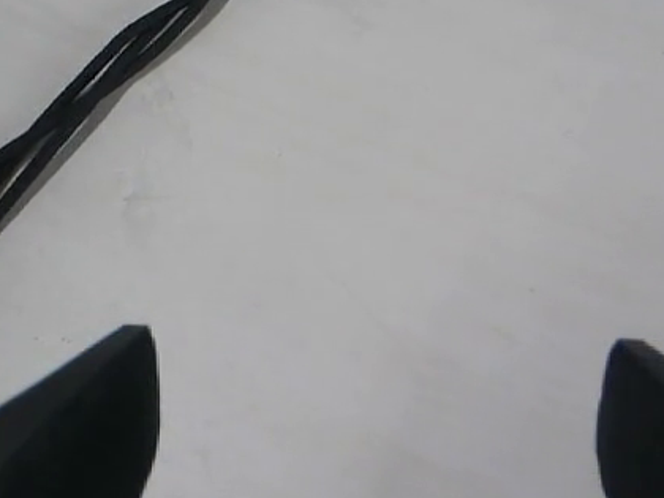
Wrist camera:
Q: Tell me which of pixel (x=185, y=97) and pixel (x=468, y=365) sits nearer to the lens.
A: pixel (x=468, y=365)
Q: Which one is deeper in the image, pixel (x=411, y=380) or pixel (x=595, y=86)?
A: pixel (x=595, y=86)
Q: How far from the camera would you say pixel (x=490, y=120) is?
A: 406mm
